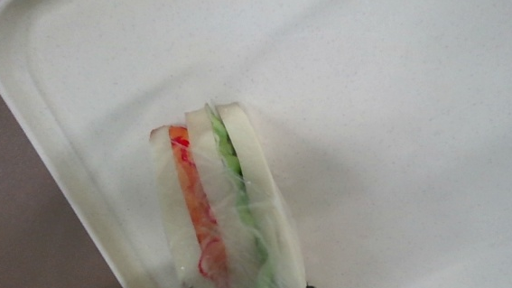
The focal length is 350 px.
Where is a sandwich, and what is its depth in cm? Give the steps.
Pixel: (231, 236)
Opposite edges: (175, 265), (298, 245)
Size in the image = sqrt((298 - 175)^2 + (265 - 245)^2) = 125 px
True size ≈ 4.6 cm
Depth = focal length * true size / size in the image = 350 * 4.6 / 125 = 12.9 cm
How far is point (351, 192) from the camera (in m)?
0.19
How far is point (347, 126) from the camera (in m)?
0.18
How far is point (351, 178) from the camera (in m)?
0.18
